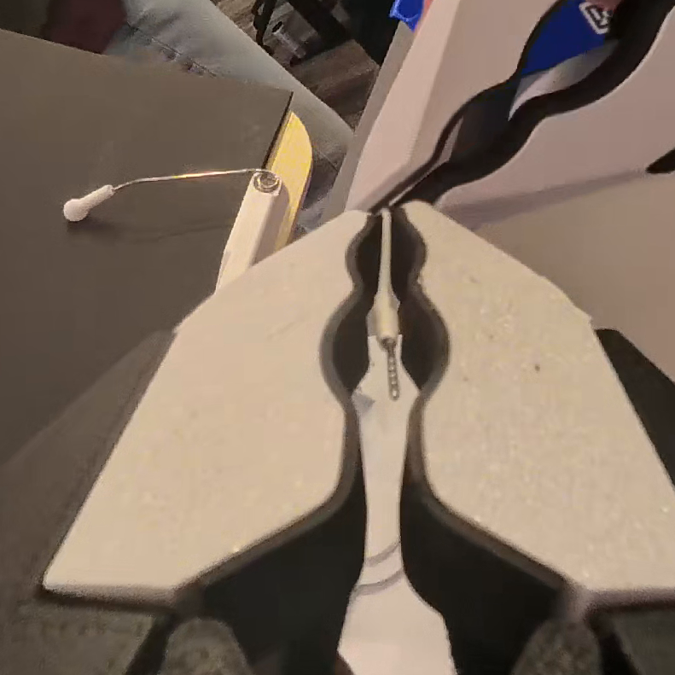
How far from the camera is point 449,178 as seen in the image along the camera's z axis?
0.143m

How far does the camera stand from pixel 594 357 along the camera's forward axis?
0.088m

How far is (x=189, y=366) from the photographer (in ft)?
0.298

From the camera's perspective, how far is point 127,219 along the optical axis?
32.5cm

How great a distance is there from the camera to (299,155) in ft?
1.150

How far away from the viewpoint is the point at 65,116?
352 mm

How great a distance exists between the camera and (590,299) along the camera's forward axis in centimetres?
37.7
